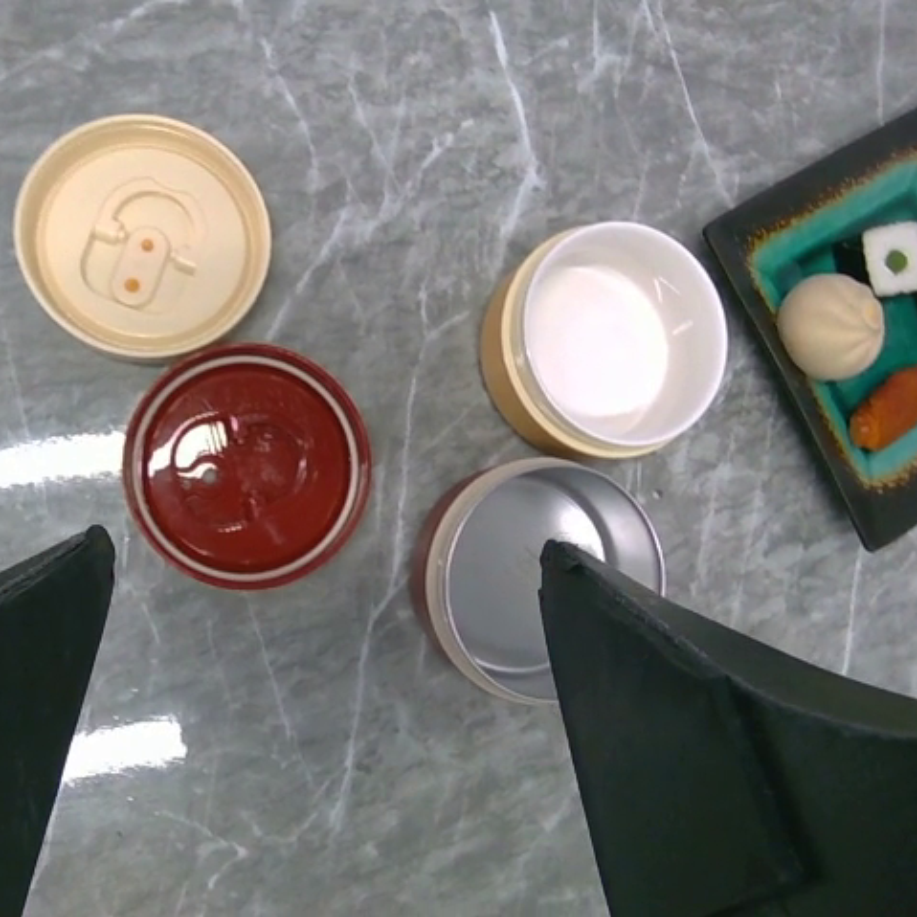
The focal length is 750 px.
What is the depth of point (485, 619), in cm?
37.7
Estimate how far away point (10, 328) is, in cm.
35.4
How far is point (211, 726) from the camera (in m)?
0.361
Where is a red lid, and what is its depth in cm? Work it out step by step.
Position in the image: (247, 460)
Endpoints: (123, 466), (370, 466)
Span in the image = 370 − 123 = 247 px
Actual span ≈ 11.8 cm
Distance from the camera = focal length × actual span / span in the image = 750 × 11.8 / 247 = 35.8 cm
